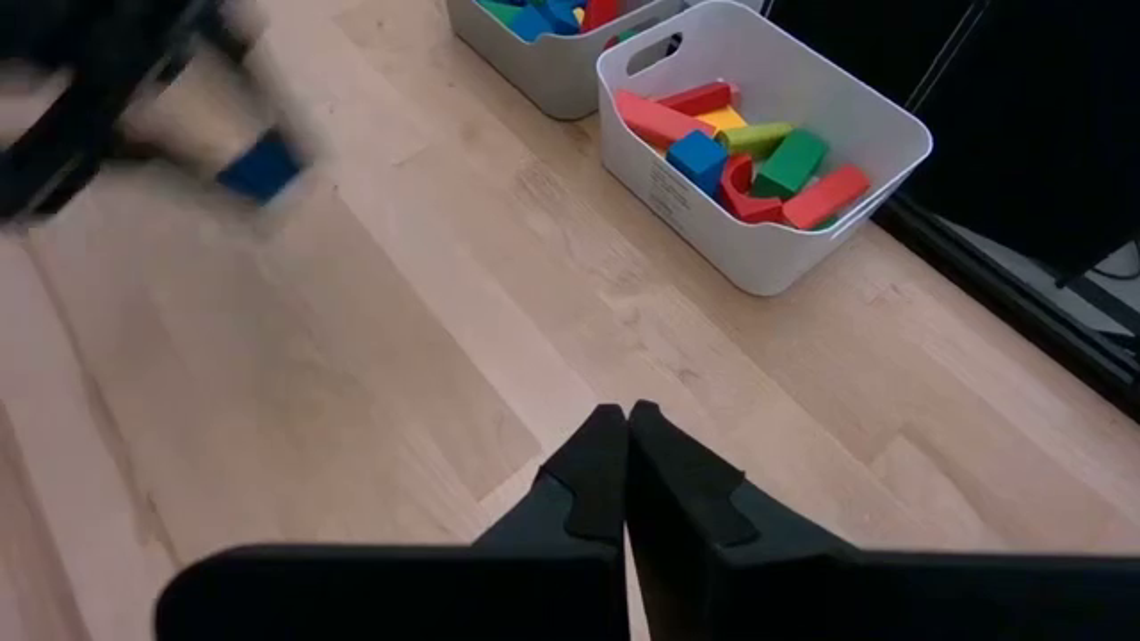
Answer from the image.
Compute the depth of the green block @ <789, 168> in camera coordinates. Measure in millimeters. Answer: 410
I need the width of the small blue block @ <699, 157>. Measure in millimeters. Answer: 35
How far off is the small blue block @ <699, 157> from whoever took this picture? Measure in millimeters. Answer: 371
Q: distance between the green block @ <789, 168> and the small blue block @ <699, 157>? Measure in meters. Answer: 0.083
